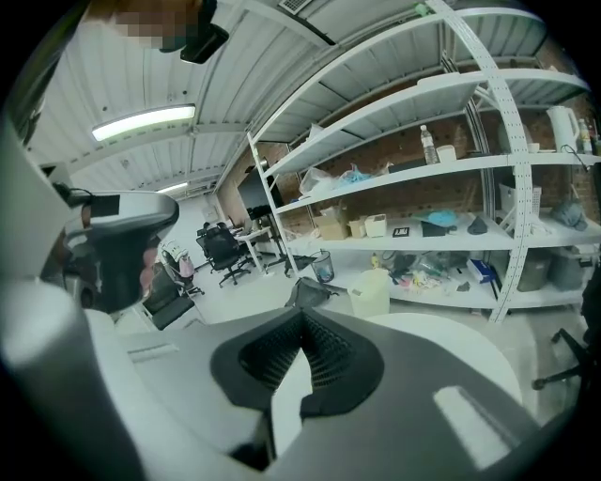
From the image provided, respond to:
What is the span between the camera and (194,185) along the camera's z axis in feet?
11.295

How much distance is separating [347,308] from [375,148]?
151.6 centimetres

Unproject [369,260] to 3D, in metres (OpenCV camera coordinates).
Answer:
(0.728, 0.258, 1.437)

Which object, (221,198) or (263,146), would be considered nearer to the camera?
(263,146)

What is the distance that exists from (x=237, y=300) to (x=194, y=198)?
14.138 ft

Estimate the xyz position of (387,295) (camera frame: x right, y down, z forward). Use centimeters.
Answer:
(56.6, 39.0, 81.9)

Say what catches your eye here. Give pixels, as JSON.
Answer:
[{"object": "white table", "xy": [459, 333]}]

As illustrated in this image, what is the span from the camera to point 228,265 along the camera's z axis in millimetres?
2300

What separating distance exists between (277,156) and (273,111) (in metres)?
0.699

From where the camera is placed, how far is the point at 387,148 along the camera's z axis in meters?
1.053

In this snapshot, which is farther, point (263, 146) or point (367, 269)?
point (263, 146)

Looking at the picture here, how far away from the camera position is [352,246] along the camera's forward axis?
1.039 meters

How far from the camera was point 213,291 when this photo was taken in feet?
7.365

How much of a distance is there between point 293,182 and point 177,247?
2.224 m

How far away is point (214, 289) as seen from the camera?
2311mm

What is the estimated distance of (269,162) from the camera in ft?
7.166

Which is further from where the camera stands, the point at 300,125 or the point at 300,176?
the point at 300,176

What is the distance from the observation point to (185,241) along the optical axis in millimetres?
3928
